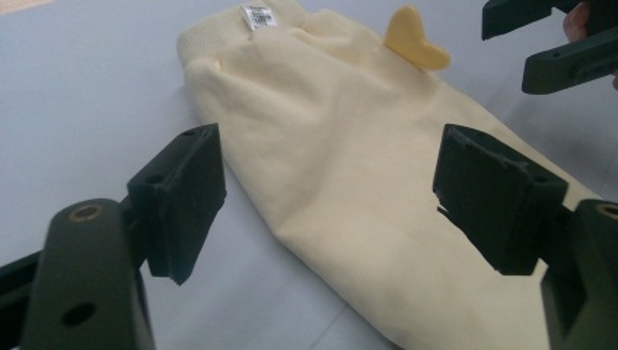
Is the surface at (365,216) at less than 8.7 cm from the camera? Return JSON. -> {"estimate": false}
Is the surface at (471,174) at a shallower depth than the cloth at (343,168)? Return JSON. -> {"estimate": true}
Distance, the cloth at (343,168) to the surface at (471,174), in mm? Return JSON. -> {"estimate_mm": 105}
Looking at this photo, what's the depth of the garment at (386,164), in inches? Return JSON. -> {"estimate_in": 7.9}
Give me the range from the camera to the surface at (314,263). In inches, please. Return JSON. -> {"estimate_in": 6.5}
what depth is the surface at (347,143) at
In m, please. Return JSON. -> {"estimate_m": 0.192}
